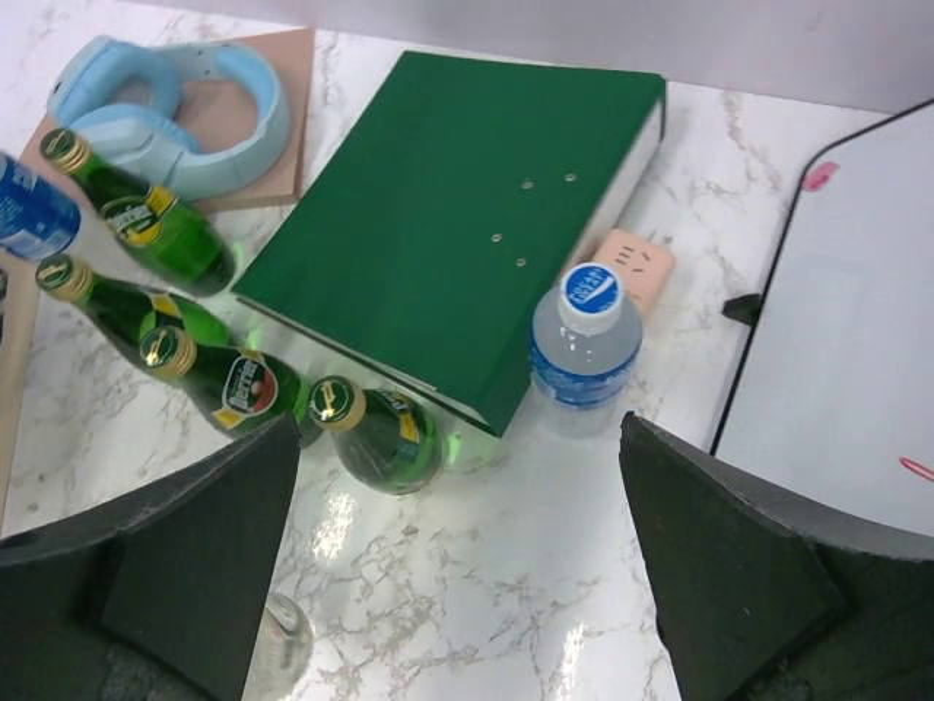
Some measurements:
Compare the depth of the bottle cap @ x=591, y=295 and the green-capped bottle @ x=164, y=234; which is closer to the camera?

The bottle cap.

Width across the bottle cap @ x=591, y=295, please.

~28 mm.

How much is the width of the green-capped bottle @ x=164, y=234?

~48 mm.

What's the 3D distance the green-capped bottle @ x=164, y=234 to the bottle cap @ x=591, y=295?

~359 mm.

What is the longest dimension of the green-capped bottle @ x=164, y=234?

~185 mm.

